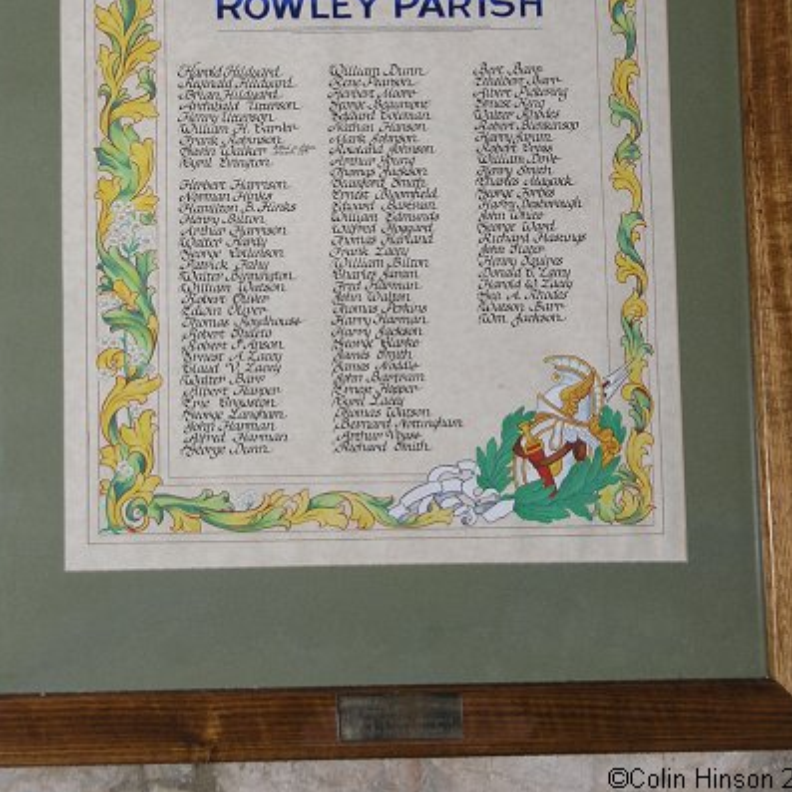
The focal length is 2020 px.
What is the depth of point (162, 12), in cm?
142.5
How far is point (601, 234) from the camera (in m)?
1.425
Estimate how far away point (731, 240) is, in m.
1.429
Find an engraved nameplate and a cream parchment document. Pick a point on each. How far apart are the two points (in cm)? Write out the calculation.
Engraved nameplate: pixel (399, 717), depth ≈ 138.3 cm
Cream parchment document: pixel (366, 160), depth ≈ 142.2 cm
Gap across the image ≈ 38.1 cm
Depth gap = 142.2 - 138.3 = 3.9 cm
Distance = sqrt(gap across the image^2 + depth gap^2) = sqrt(38.1^2 + 3.9^2) = 38.3 cm
